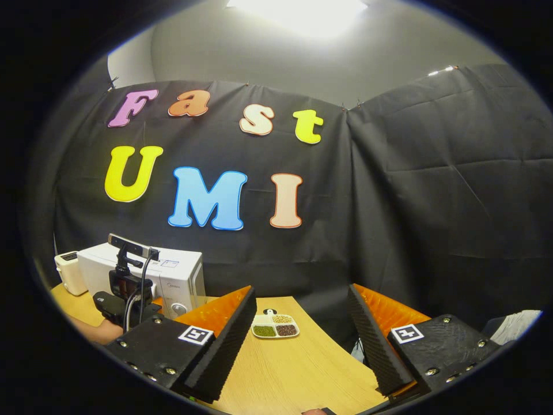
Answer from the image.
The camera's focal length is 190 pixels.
The distance from the camera to the point at (341,267) exceeds that to the point at (459,172) by 45.2 cm.
The direct distance between the point at (459,172) and the microwave oven at (173,274) works out to 102.4 cm.
Relative to the camera, the microwave oven at (173,274) sits at a depth of 40.8 cm.
From where the picture was taken, the point at (362,257) is about 79.5 cm away.
As the crow flies, the point at (231,199) to the point at (289,170) is 33.2 cm.
In terms of distance to the camera, between the point at (231,199) and the point at (408,222) the larger belongs to the point at (231,199).
The image puts the point at (289,170) at a depth of 91.8 cm.
In this image, the depth of the point at (344,91) is roughly 130.5 cm.
